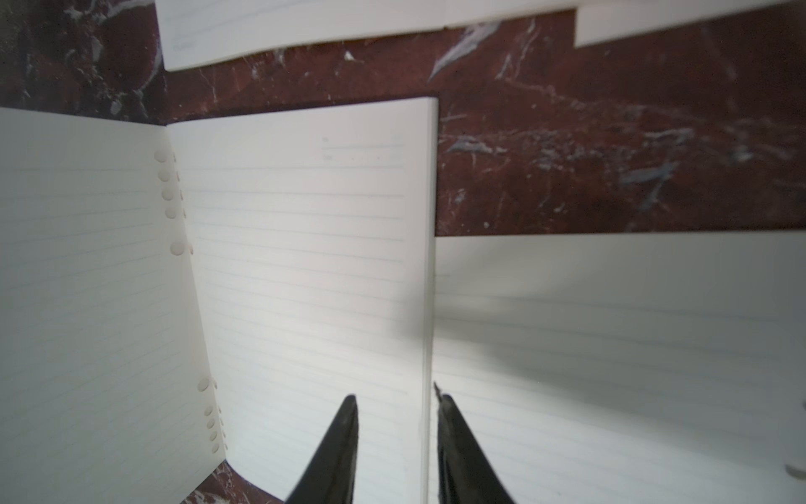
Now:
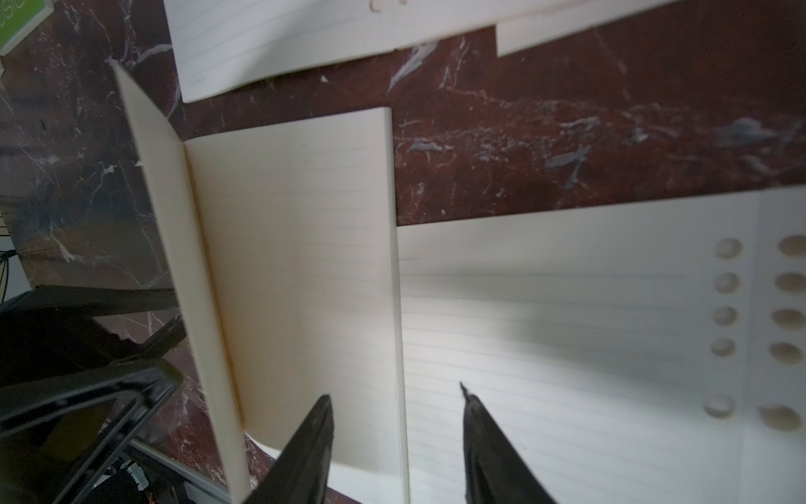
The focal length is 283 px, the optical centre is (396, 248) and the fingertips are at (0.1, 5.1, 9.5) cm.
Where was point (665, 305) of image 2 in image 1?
[748, 352]
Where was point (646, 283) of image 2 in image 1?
[728, 325]
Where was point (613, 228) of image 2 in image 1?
[695, 258]
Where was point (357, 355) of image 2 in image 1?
[377, 384]
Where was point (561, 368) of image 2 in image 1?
[615, 411]
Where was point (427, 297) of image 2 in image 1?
[465, 321]
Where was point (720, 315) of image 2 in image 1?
out of view
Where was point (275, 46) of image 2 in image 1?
[287, 11]
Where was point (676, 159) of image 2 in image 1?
[783, 186]
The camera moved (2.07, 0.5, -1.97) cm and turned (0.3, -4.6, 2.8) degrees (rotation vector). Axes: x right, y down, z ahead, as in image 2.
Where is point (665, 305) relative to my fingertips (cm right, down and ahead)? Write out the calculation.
Same point in image 1: (748, 352)
Lens distortion: small
Without the rotation = (748, 352) rotated by (-0.3, 4.6, -2.8) degrees = (819, 346)
Parallax in x = 819 - 665 = 154 px
Pixels from centre = 819 - 396 = 423 px
Depth = (focal length × move right - pixels from centre × move ahead) / parallax = (283 × 2.07 - 423 × (-1.97)) / 154 = (585.81 - (-833.31)) / 154 = 1419.12 / 154 = 9.2 cm
Right of the camera ≈ 8.8 cm
Down from the camera ≈ 1.7 cm
Offset = (right, down, depth) - fingertips = (8.8, 1.7, 9.2) - (0.1, 5.1, 9.5) = (8.7, -3.4, -0.3) cm
Would closing now pinch that exact spot? no
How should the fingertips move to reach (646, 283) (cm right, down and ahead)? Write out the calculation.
Same point in image 1: (728, 325)
Lens distortion: small
Without the rotation = (728, 325) rotated by (-0.3, 4.6, -2.8) degrees = (792, 316)
Parallax in x = 792 - 646 = 146 px
Pixels from centre = 792 - 396 = 396 px
Depth = (focal length × move right - pixels from centre × move ahead) / parallax = (283 × 2.07 - 396 × (-1.97)) / 146 = (585.81 - (-780.12)) / 146 = 1365.93 / 146 = 9.4 cm
Right of the camera = (x - centre x) × depth / focal length = (646 - 396) × 9.4 / 283 = 8.3 cm
Down from the camera = (y - centre y) × depth / focal length = (283 - 248) × 9.4 / 283 = 1.2 cm
Offset = (right, down, depth) - fingertips = (8.3, 1.2, 9.4) - (0.1, 5.1, 9.5) = (8.2, -3.9, -0.1) cm
Would closing now pinch that exact spot? no
